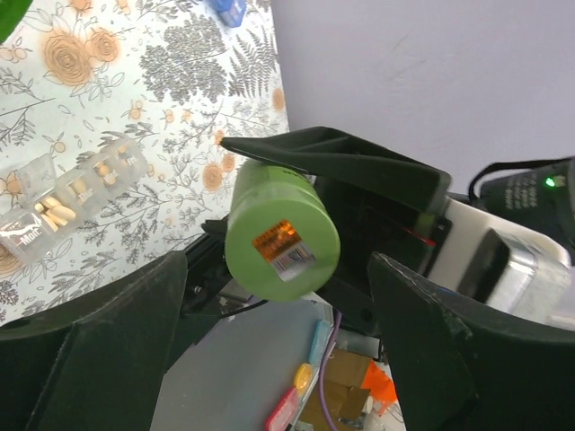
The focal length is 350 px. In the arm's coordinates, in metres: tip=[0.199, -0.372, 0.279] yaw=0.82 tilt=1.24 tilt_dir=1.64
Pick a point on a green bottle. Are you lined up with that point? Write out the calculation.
Green bottle: pixel (282, 238)
Going straight down, the gripper lands at: (269, 260)
Gap right in the picture ~ 0.002 m
Gap up in the picture ~ 0.009 m
Picture right, in the arm's axes = (cos(yaw), sin(yaw)) = (cos(0.82), sin(0.82)) = (0.682, 0.731)
Picture up, in the arm's axes = (-sin(yaw), cos(yaw)) = (-0.731, 0.682)
Move = gap right * picture right + gap up * picture up = 0.002 * (0.682, 0.731) + 0.009 * (-0.731, 0.682) = (-0.005, 0.008) m
New position = tip + move = (0.199, -0.372) + (-0.005, 0.008) = (0.194, -0.364) m
Distance to move = sqrt((-0.005)**2 + 0.008**2) = 0.009 m
Lined up (within 0.02 m)? 0.009 < 0.02, so yes
